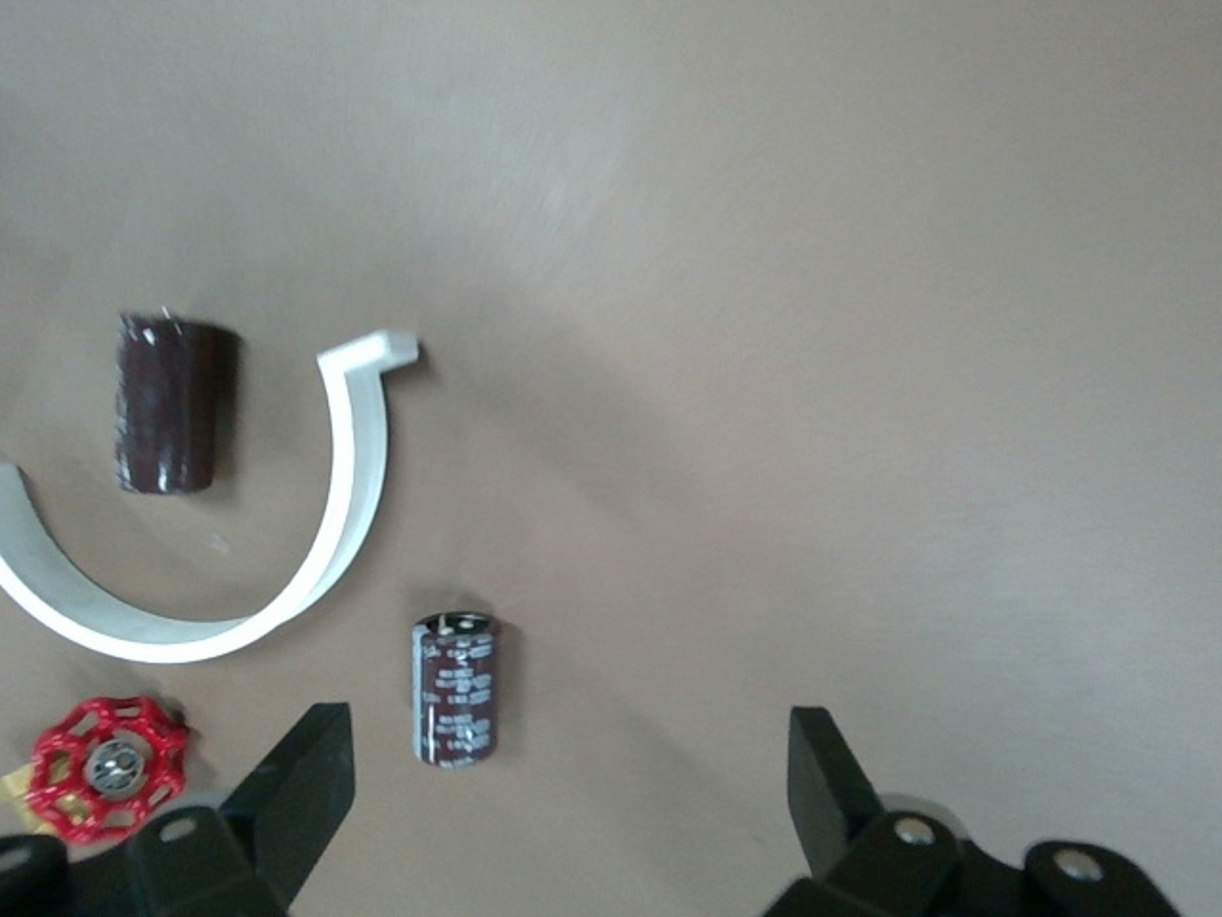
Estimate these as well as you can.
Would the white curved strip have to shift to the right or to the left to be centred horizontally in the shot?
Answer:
Right.
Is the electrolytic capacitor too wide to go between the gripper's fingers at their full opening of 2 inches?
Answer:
No.
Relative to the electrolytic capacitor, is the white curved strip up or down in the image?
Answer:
Up.
